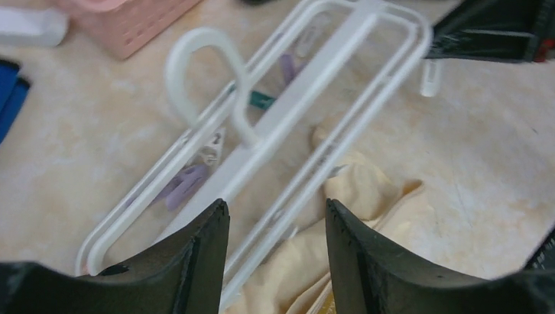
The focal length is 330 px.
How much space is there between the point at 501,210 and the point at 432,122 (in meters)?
0.124

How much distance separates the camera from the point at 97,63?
13.42 inches

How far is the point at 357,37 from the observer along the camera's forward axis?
0.971ft

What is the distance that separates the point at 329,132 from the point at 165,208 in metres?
0.183

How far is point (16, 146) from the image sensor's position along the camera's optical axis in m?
0.301

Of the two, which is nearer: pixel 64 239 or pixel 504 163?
pixel 64 239

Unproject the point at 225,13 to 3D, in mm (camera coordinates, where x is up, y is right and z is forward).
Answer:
(168, -61, 388)

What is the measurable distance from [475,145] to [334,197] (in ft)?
0.663

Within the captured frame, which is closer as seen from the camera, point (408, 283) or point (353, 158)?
point (408, 283)

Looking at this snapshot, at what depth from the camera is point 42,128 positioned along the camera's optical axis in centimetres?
31.0

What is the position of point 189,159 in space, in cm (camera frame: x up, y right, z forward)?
(-0.2, -7.9, 29.9)

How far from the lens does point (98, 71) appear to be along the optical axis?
1.110 ft

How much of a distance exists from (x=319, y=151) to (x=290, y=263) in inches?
3.98

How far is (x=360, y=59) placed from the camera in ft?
1.315

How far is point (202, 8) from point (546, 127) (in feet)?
1.486

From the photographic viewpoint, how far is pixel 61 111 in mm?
319

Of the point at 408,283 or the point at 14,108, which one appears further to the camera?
the point at 14,108

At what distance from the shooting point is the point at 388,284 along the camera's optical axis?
6.2 centimetres

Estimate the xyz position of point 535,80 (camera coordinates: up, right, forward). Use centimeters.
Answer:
(10.2, 34.6, 44.1)

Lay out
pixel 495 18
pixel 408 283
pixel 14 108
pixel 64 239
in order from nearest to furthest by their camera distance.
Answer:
pixel 408 283 < pixel 495 18 < pixel 64 239 < pixel 14 108

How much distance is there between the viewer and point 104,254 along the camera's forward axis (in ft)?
0.932

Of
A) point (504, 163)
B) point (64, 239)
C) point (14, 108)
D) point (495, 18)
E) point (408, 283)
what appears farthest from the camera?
point (504, 163)

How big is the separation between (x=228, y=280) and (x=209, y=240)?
0.463 ft
